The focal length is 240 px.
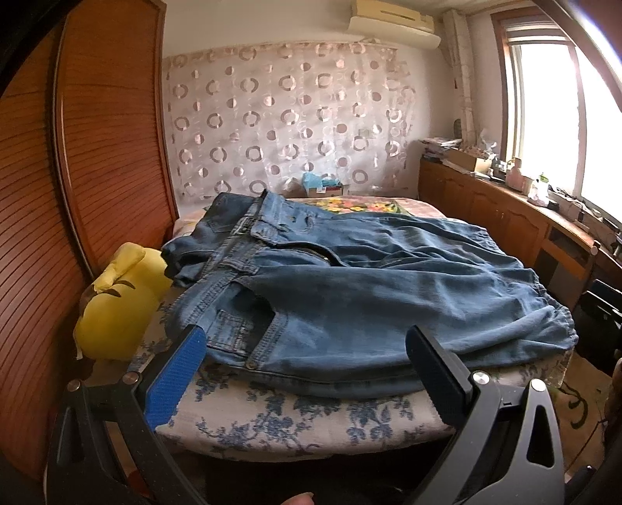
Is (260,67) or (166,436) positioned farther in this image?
(260,67)

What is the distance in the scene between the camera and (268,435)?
0.17m

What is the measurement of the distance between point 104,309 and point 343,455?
20.04 inches

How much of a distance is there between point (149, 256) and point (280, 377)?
53.8 centimetres

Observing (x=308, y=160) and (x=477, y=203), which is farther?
(x=308, y=160)

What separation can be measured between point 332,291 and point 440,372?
20.8cm

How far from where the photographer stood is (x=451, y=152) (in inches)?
65.48

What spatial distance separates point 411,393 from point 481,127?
239.8 centimetres

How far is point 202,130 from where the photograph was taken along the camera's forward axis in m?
1.77

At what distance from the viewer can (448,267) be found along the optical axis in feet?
1.08

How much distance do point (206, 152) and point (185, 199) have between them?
0.50 meters

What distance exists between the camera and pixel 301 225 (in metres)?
0.50

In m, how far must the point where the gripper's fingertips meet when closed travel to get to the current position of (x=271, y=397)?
0.13

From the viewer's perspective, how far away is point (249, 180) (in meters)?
2.07

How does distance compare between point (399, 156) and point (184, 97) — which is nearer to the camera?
point (184, 97)

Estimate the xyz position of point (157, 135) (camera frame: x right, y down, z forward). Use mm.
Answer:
(-763, -645, 937)

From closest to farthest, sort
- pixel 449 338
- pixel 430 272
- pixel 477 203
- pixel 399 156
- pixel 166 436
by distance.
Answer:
pixel 166 436 < pixel 449 338 < pixel 430 272 < pixel 477 203 < pixel 399 156

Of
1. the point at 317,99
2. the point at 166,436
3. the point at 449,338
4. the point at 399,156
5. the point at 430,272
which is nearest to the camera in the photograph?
the point at 166,436

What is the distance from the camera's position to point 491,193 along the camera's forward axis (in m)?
1.27

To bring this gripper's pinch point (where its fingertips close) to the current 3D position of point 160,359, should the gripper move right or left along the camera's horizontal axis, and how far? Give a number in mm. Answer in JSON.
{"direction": "left", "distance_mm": 56}

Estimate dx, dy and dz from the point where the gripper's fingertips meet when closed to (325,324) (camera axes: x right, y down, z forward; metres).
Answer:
(0.022, 0.037, 0.135)

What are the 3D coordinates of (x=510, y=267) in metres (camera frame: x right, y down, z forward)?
(0.412, 0.012, 0.355)

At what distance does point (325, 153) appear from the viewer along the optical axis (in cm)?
204.6

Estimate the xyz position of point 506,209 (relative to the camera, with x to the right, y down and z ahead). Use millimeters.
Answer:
(1318, -341, 1146)

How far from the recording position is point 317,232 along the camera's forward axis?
48.3 centimetres

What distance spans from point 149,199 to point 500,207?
2.07 metres

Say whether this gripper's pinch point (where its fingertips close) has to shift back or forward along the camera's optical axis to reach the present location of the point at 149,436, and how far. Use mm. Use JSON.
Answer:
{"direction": "back", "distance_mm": 90}
